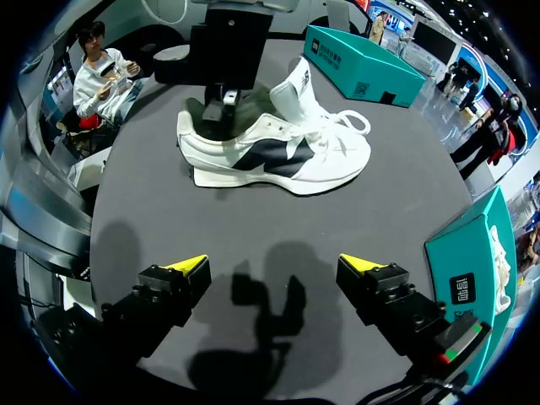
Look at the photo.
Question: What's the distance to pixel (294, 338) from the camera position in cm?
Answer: 17.1 centimeters

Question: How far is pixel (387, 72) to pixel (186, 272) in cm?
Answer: 55.9 centimeters

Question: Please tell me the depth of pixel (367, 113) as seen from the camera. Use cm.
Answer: 38.4 centimeters

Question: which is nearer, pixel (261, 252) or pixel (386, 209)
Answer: pixel (261, 252)

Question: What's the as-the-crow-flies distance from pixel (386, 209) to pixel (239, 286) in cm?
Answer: 25.9 centimeters

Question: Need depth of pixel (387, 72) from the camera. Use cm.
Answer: 32.0 centimeters

